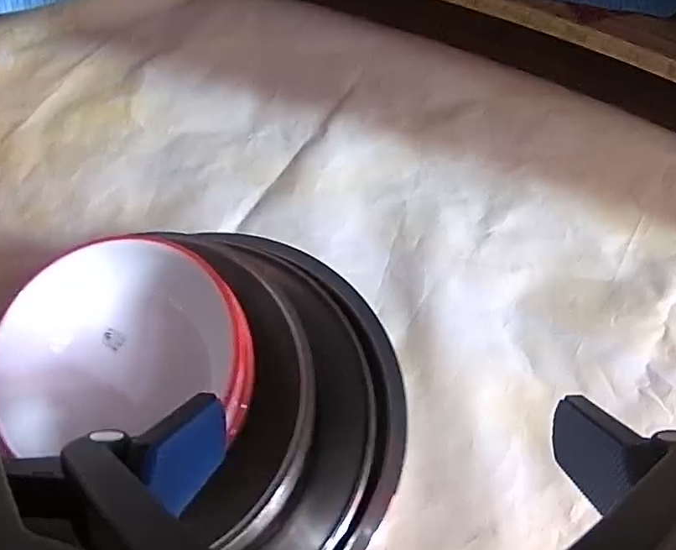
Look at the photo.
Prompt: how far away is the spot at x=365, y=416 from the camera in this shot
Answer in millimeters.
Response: ~205 mm

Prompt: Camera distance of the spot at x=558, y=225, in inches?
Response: ~10.9 in

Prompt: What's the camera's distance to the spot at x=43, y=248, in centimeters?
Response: ~30.9 cm

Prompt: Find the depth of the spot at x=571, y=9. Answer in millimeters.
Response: ~274 mm

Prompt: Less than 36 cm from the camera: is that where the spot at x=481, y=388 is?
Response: yes

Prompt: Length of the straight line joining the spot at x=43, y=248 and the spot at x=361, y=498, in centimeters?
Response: ~22.2 cm

